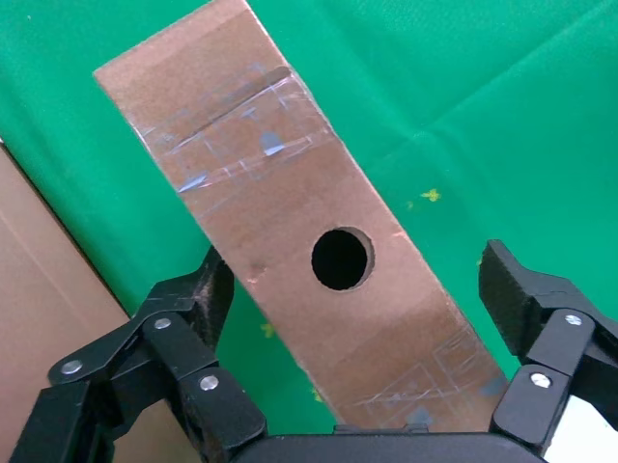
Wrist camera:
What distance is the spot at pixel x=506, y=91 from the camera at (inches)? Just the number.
14.6
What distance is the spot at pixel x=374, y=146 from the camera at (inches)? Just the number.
14.5
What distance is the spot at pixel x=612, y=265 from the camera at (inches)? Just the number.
15.2
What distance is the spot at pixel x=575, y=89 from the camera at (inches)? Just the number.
14.7
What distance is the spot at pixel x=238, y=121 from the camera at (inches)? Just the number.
5.3
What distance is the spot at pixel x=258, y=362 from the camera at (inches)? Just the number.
14.6
